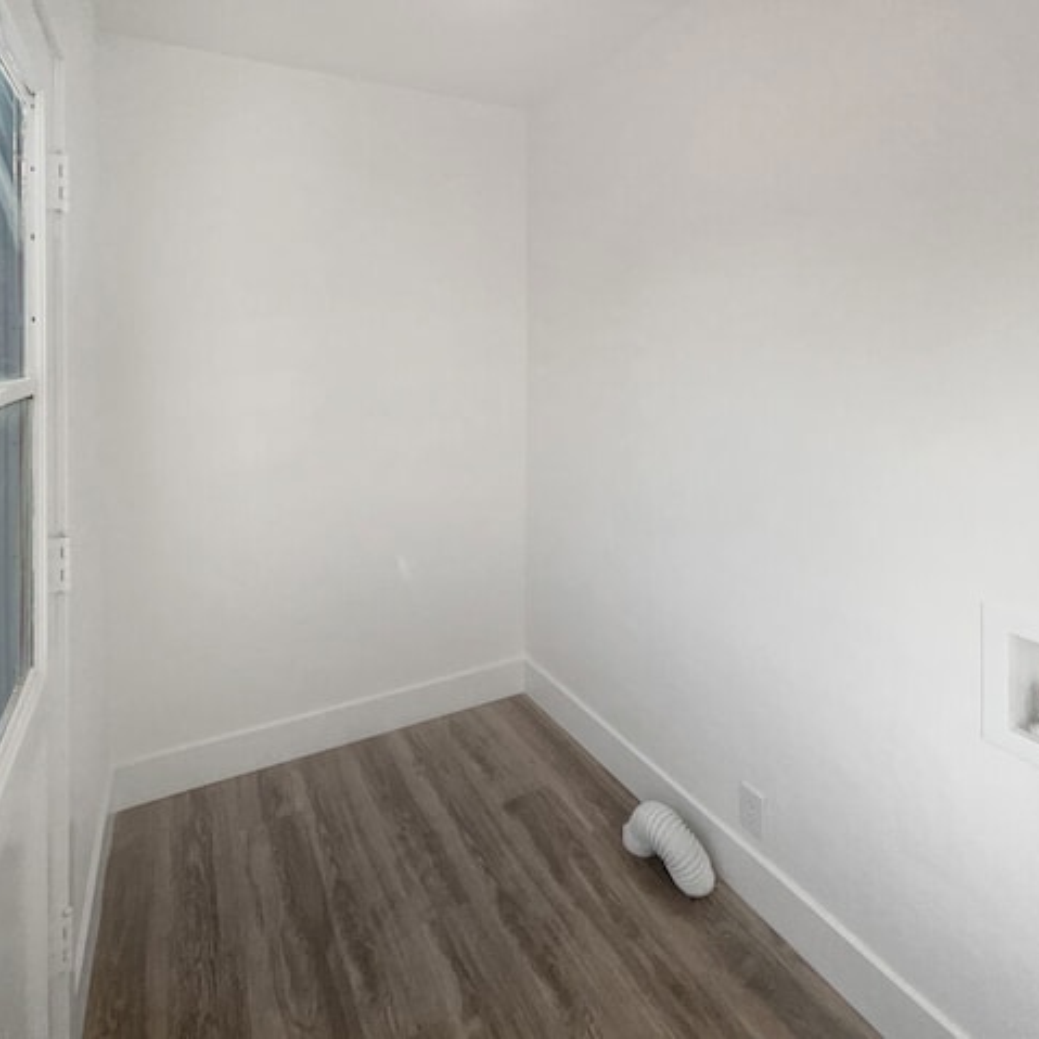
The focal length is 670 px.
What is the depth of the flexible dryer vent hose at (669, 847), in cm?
200.8
